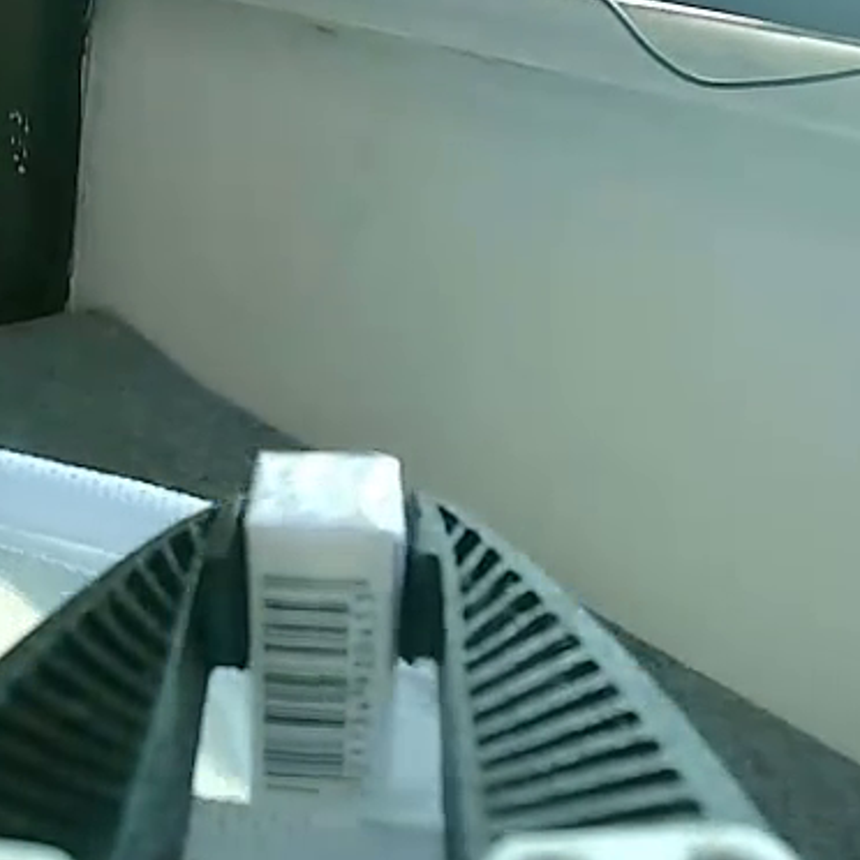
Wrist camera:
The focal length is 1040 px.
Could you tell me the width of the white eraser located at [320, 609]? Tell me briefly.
Close to 1.7 centimetres.

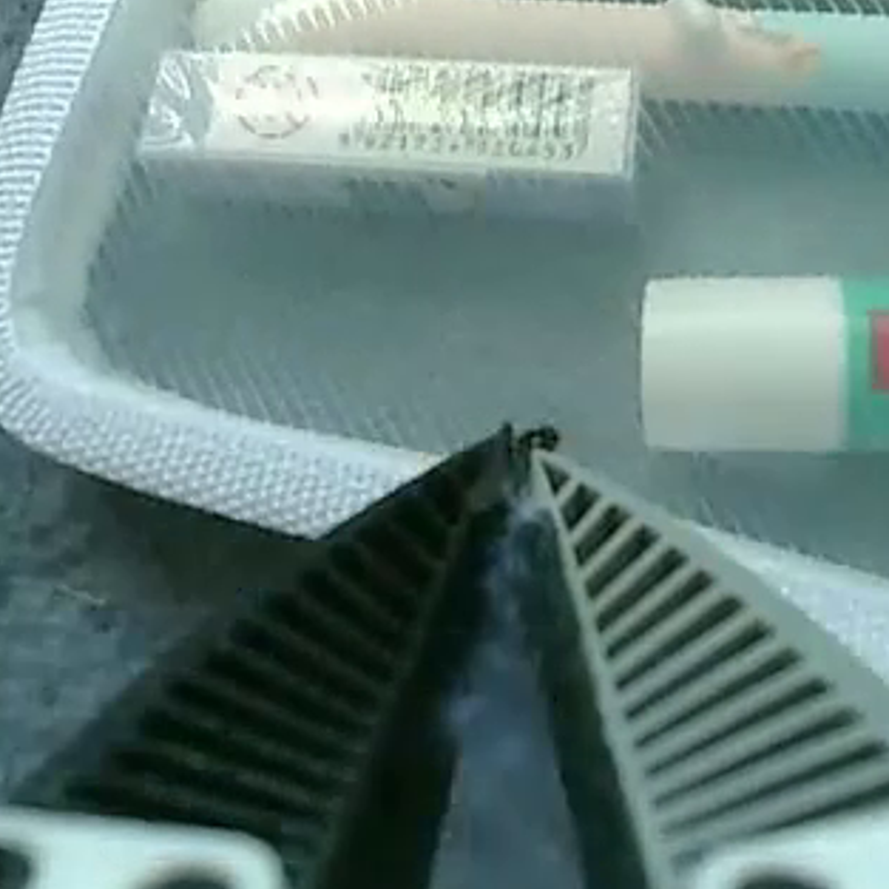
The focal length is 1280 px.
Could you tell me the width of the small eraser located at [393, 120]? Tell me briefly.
Close to 1.9 centimetres.

